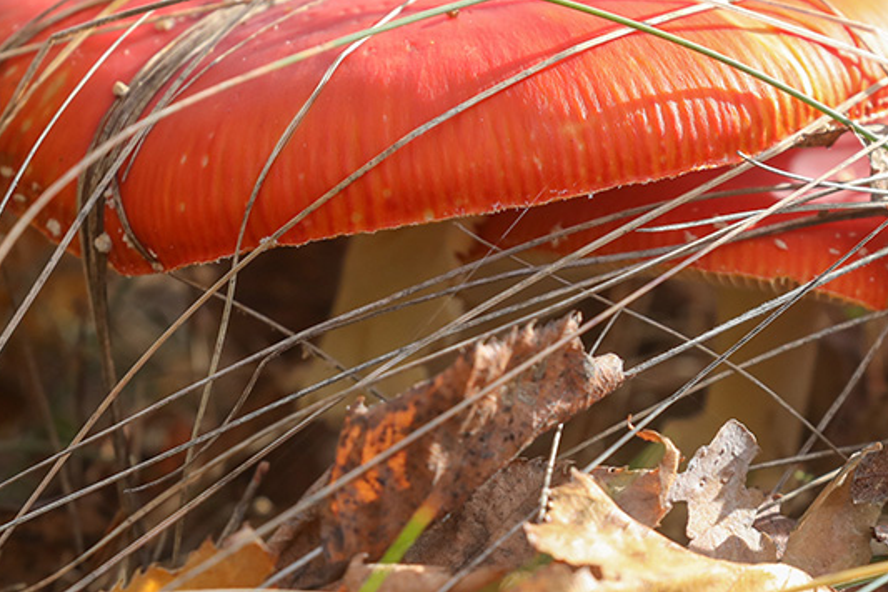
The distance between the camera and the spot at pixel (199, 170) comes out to 8.3in.
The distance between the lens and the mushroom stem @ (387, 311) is 9.7in.
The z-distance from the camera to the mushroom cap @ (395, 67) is 8.3in.
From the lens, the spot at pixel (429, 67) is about 8.3in away.
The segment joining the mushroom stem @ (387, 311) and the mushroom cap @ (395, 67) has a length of 1.9in.
